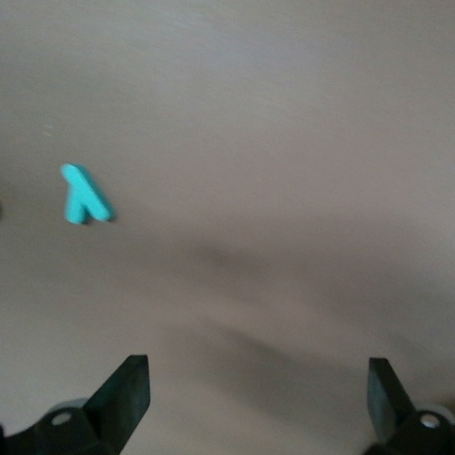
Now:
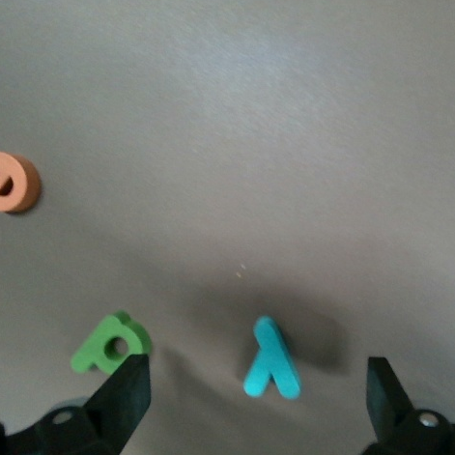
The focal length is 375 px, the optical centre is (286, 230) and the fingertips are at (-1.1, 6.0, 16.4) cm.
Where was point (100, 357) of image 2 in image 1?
out of view
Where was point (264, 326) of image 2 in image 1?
[68, 166]
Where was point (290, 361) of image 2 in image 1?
[98, 193]
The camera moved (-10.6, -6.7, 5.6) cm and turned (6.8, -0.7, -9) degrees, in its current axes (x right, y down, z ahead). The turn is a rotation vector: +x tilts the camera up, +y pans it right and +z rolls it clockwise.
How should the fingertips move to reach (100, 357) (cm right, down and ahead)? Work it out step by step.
Match in image 1: out of view, so can't triangulate
Depth ≈ 16.2 cm
Right of the camera = (x - centre x) * depth / focal length = (100 - 286) * 16.2 / 375 = -8.0 cm
Down from the camera = (y - centre y) * depth / focal length = (357 - 230) * 16.2 / 375 = 5.5 cm
Offset = (right, down, depth) - fingertips = (-8.0, 5.5, 16.2) - (-1.1, 6.0, 16.4) = (-6.9, -0.5, -0.2) cm
Between the fingers? no
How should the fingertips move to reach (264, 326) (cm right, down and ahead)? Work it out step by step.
Match in image 1: (68, 166)
Lens distortion: small
With the camera's turn undone = (68, 166) rotated by (-6.8, 0.7, 9) degrees = (87, 179)
Parallax in x = 87 - 264 = -177 px
Pixels from centre = 87 - 286 = -199 px
Depth = (focal length * move right - pixels from centre * move ahead) / parallax = (375 * (-10.6) - (-199) * 5.6) / (-177) = (-3975 - (-1114.4)) / (-177) = -2860.6 / (-177) = 16.2 cm
Right of the camera = (x - centre x) * depth / focal length = (264 - 286) * 16.2 / 375 = -1.0 cm
Down from the camera = (y - centre y) * depth / focal length = (326 - 230) * 16.2 / 375 = 4.1 cm
Offset = (right, down, depth) - fingertips = (-1.0, 4.1, 16.2) - (-1.1, 6.0, 16.4) = (0.1, -1.9, -0.2) cm
Between the fingers? no
